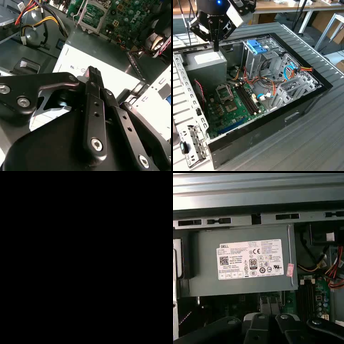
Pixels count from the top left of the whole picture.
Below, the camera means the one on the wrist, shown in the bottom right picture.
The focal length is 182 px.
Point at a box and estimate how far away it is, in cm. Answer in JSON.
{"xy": [242, 261], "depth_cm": 21.5}
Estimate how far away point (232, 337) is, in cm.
10.1
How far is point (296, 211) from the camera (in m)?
0.208
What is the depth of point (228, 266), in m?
0.214
